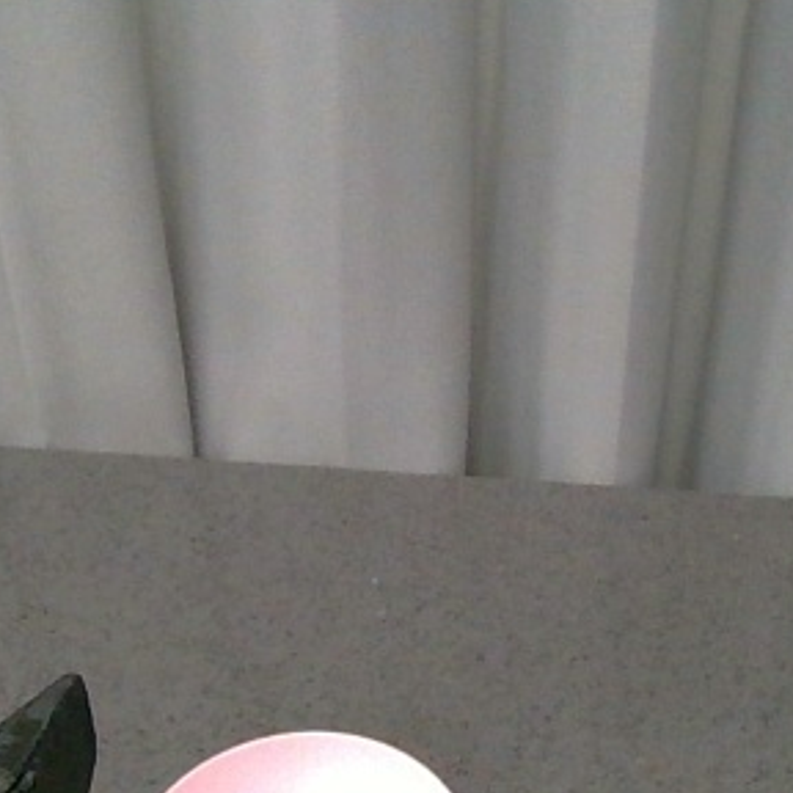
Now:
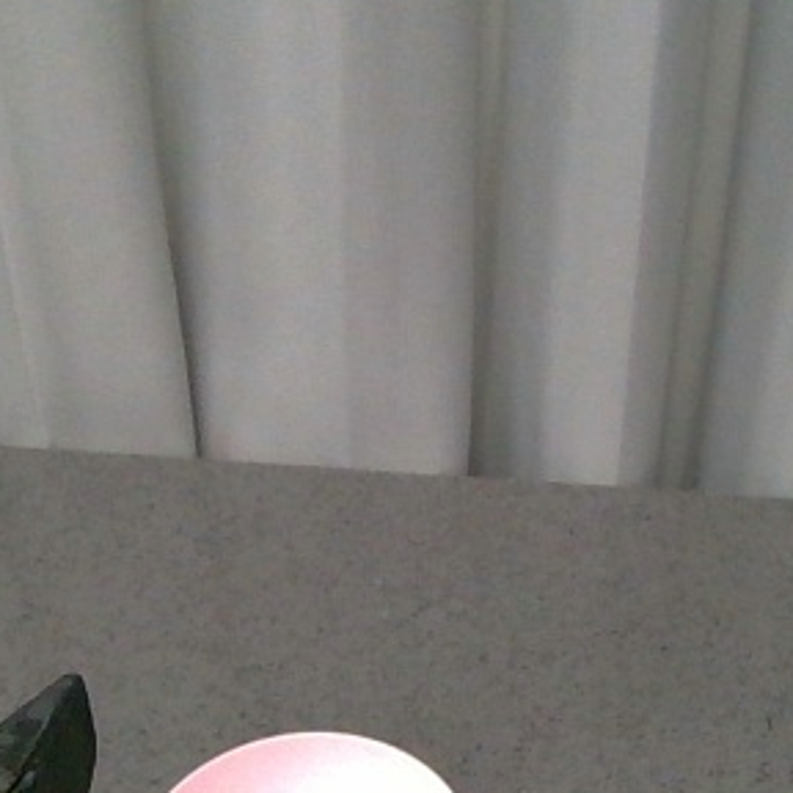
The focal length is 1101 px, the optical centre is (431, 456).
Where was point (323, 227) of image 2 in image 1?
[320, 226]
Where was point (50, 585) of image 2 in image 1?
[48, 585]
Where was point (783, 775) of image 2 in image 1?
[780, 773]
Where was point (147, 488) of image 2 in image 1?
[144, 488]
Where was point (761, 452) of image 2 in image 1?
[758, 451]
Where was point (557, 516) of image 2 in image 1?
[554, 515]
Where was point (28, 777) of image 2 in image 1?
on the gripper
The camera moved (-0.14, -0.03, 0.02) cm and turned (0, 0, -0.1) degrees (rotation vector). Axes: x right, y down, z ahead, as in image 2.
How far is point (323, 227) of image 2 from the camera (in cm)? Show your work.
Match in image 1: (320, 226)
Lens distortion: small
Without the rotation = (320, 226) rotated by (0, 0, 0.1) degrees = (320, 226)
Shift in x = 320 - 323 = -3 px, too small to triangulate
Depth by eye ≈ 62.0 cm
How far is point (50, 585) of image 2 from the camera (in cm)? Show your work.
Match in image 1: (48, 585)
Lens distortion: small
Without the rotation = (48, 585) rotated by (0, 0, 0.1) degrees = (48, 584)
Shift in x = 48 - 50 = -2 px, too small to triangulate
Depth by eye ≈ 59.2 cm
